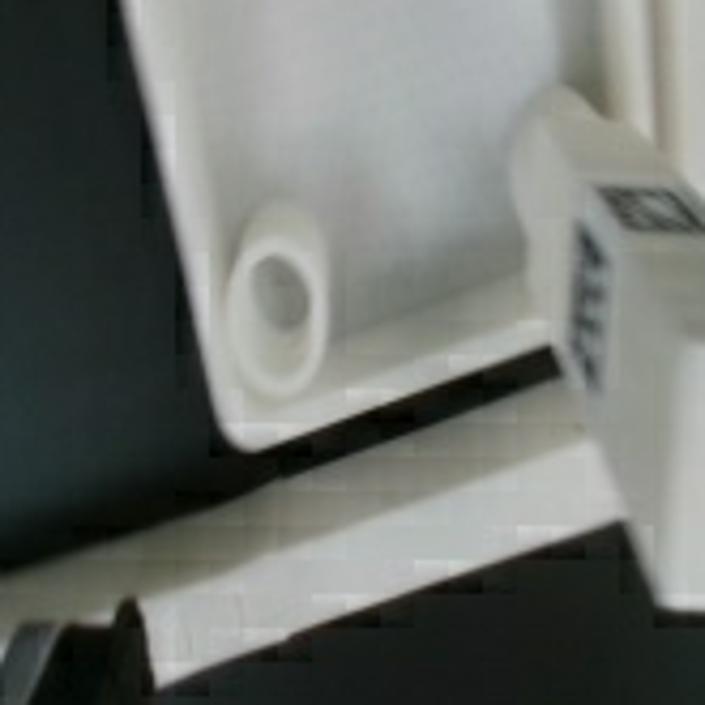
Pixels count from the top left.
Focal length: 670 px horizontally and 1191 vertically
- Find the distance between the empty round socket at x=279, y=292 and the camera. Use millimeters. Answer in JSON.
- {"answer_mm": 250}
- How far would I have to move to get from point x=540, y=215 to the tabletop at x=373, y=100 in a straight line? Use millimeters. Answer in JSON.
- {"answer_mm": 63}
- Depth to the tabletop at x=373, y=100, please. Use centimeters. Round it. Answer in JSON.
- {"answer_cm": 23}
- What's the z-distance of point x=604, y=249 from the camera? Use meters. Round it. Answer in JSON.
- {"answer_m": 0.16}
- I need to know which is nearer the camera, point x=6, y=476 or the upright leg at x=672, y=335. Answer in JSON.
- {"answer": "upright leg at x=672, y=335"}
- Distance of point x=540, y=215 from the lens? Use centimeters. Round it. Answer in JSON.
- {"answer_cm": 21}
